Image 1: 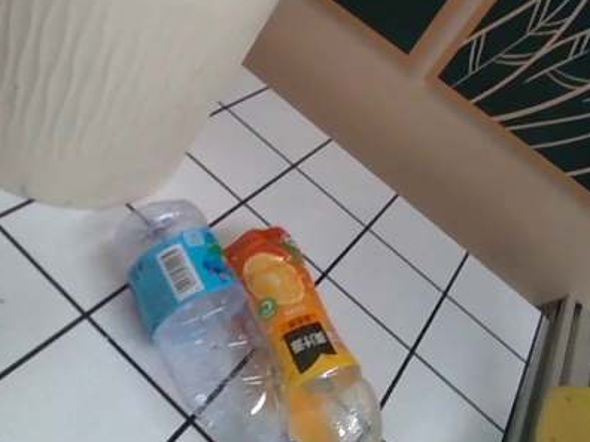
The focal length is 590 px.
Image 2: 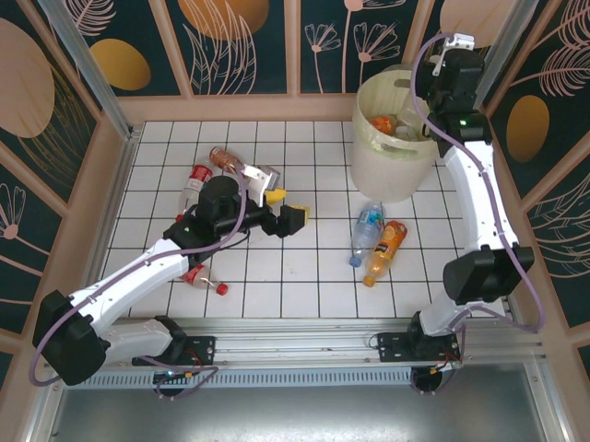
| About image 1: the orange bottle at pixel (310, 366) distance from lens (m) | 0.39 |
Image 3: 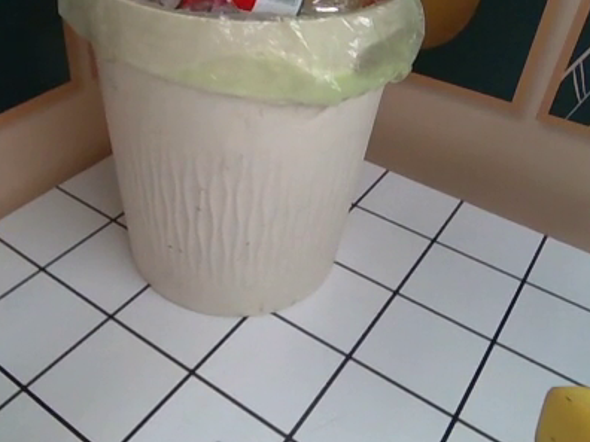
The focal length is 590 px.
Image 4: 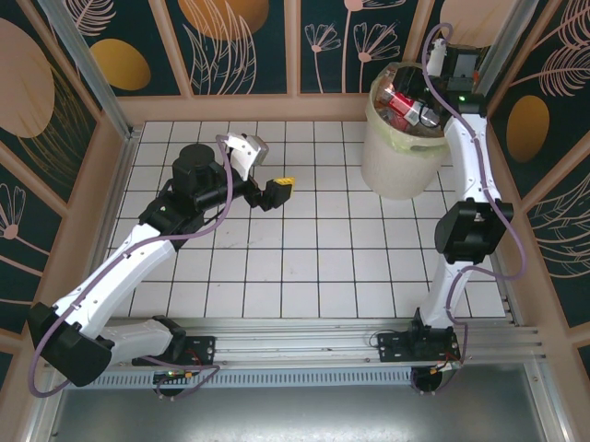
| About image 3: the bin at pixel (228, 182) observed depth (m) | 0.44 |
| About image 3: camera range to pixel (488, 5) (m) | 0.68 |
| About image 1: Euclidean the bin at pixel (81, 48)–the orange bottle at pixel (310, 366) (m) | 0.25 |
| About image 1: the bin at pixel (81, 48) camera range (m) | 0.33 |
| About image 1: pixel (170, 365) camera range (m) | 0.38 |
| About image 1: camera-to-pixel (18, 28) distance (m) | 0.33 |
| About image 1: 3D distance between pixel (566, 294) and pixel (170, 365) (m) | 0.53 |
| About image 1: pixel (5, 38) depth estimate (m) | 0.33 |
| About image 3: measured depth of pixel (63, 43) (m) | 0.63 |
